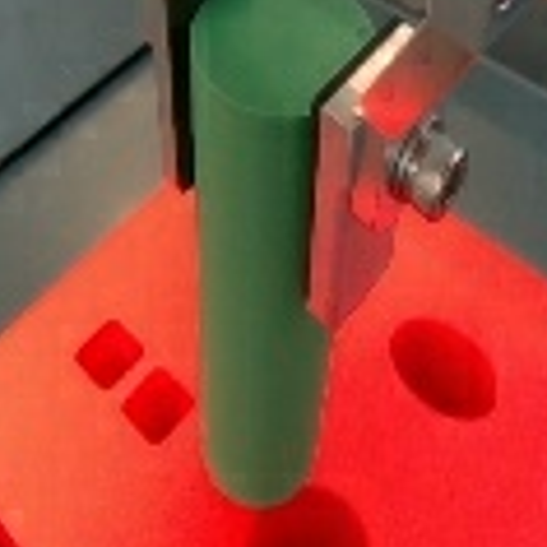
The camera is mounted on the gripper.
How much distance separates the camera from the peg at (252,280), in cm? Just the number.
14.1
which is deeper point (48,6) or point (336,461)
point (48,6)
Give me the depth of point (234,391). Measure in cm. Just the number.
16.3
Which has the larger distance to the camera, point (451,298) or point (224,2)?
point (451,298)
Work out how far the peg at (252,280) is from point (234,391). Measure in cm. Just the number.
3.0
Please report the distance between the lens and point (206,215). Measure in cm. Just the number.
13.9
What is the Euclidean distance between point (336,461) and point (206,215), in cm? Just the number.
9.9
